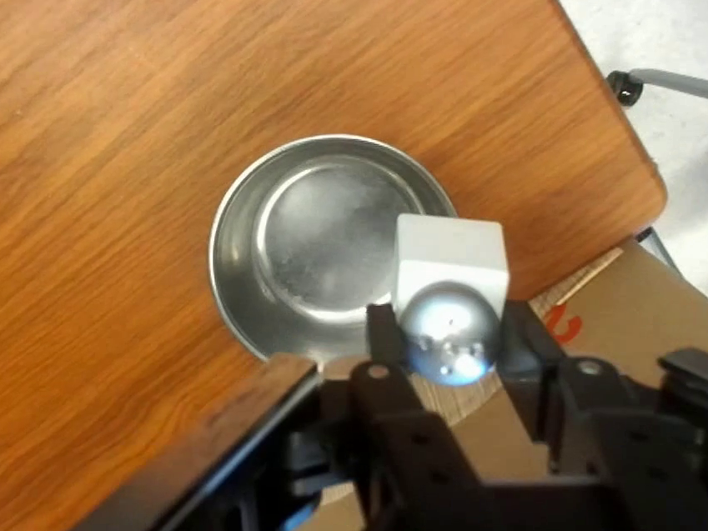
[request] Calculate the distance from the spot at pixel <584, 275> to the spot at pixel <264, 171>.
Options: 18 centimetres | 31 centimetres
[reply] 18 centimetres
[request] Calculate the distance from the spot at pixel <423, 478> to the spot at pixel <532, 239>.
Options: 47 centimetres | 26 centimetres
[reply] 26 centimetres
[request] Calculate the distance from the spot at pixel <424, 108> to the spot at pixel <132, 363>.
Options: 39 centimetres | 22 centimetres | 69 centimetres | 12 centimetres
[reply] 22 centimetres
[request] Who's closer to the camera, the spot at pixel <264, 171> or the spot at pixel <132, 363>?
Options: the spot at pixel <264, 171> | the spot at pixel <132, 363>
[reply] the spot at pixel <264, 171>
